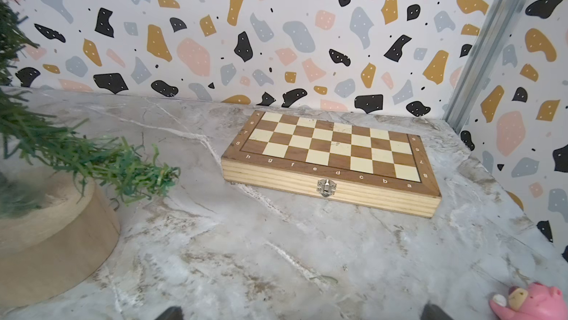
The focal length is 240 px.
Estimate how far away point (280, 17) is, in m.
0.396
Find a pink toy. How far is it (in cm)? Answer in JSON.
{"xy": [533, 318], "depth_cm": 17.0}
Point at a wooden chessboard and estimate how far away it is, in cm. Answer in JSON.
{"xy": [287, 151], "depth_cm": 28.9}
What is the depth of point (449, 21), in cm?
38.9
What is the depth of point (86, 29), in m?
0.413
